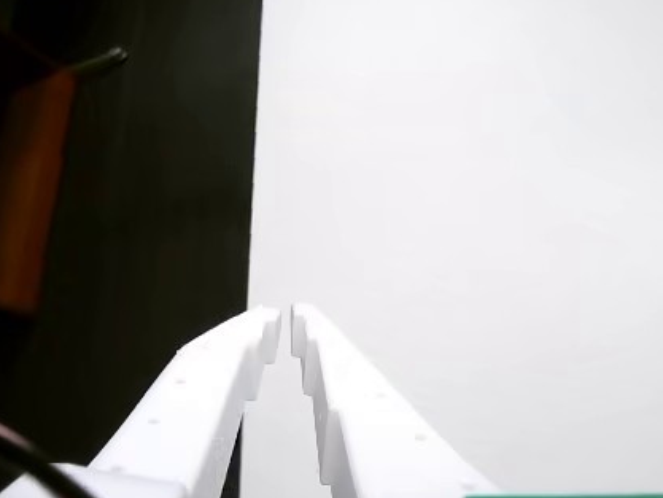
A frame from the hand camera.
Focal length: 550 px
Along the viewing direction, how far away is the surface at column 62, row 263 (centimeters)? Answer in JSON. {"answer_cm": 166.5}
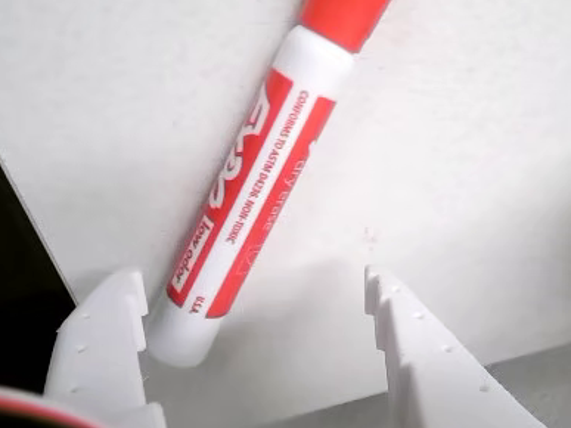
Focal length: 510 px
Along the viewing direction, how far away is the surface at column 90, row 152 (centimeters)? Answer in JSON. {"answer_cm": 15.5}
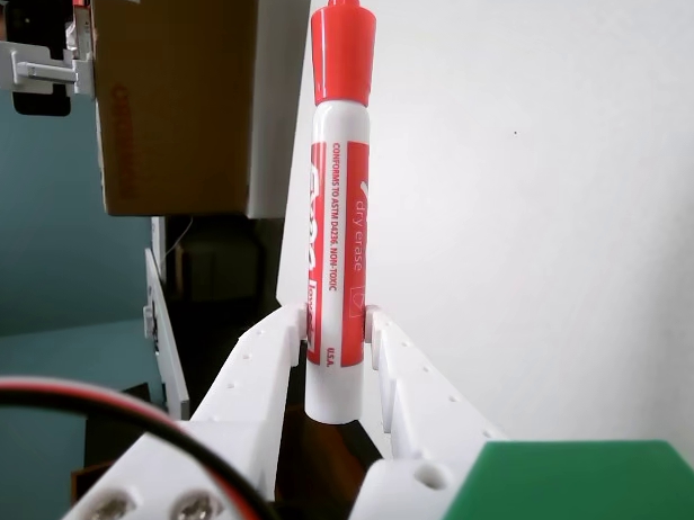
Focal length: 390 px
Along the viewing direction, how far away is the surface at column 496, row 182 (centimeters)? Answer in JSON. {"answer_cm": 25.3}
